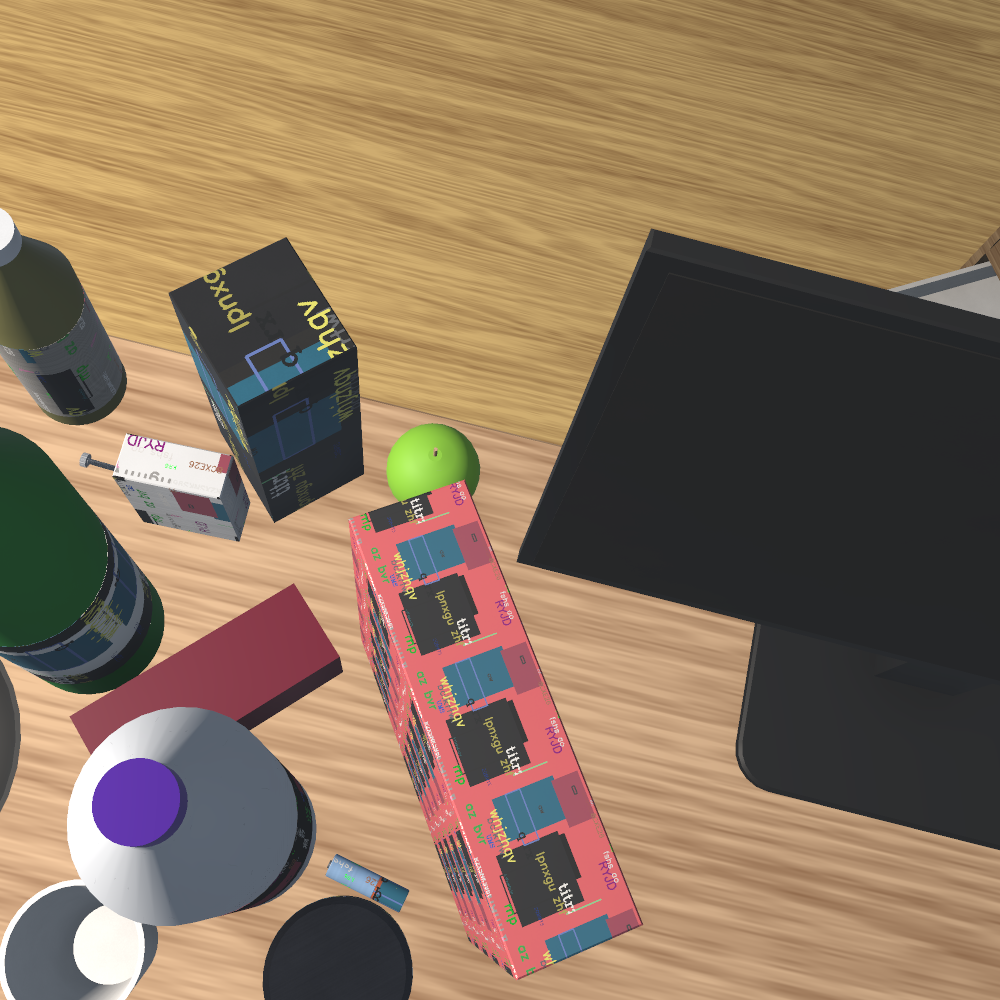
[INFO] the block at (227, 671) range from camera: 25.9 inches.
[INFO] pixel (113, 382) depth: 29.0 inches.
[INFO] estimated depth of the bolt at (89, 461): 29.1 inches.
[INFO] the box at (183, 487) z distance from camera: 25.7 inches.
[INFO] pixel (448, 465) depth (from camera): 28.0 inches.
